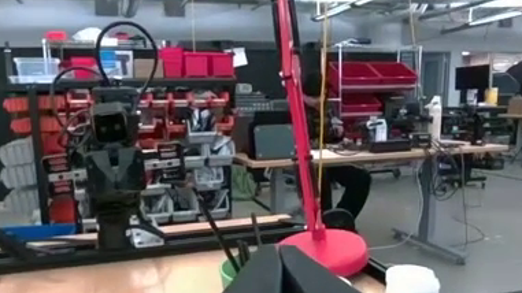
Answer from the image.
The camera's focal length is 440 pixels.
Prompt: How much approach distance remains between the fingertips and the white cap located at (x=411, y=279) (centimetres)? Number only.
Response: 10.6

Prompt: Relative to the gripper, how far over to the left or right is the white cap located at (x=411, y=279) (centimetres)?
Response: right 8.4

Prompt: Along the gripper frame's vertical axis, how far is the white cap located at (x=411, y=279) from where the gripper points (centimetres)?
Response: down 7.3

